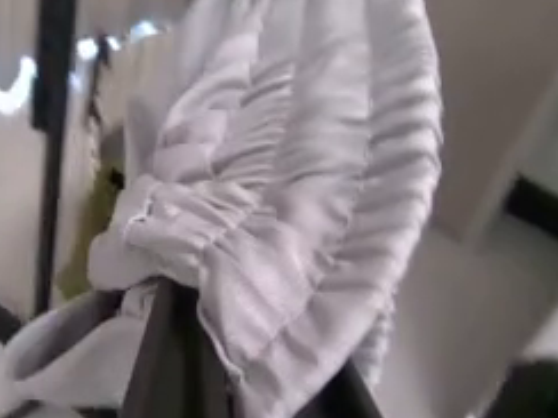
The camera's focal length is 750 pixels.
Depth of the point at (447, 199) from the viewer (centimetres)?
169.2 cm
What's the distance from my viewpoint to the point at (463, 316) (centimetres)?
151.2 cm
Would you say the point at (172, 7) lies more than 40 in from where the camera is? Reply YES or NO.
YES
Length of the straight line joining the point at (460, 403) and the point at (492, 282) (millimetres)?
373 mm
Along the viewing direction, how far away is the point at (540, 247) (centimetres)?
177.3 cm
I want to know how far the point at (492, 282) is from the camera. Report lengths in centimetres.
162.3 cm
